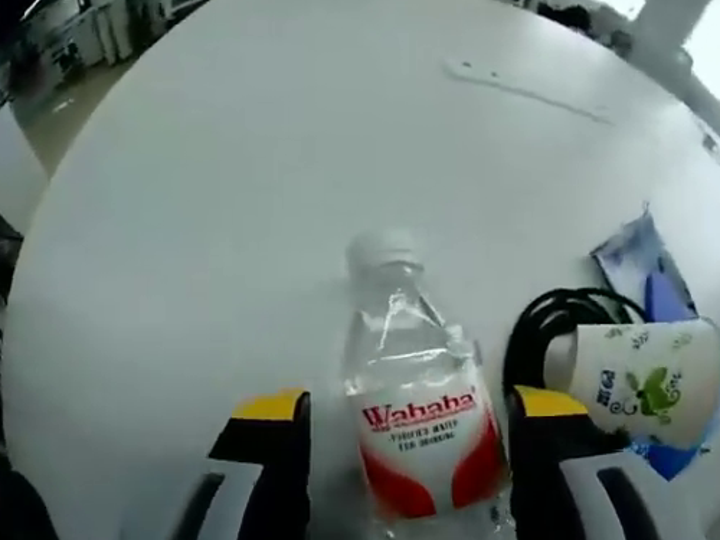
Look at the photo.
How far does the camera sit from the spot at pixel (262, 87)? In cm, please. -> roughly 24.2 cm
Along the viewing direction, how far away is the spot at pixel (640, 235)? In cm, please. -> roughly 17.1 cm
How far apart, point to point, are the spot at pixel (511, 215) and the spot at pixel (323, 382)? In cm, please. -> roughly 16.3 cm
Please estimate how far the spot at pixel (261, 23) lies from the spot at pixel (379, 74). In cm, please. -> roughly 24.5 cm
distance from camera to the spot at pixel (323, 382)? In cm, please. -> roughly 14.3 cm
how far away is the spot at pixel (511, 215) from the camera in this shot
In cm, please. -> roughly 19.3 cm
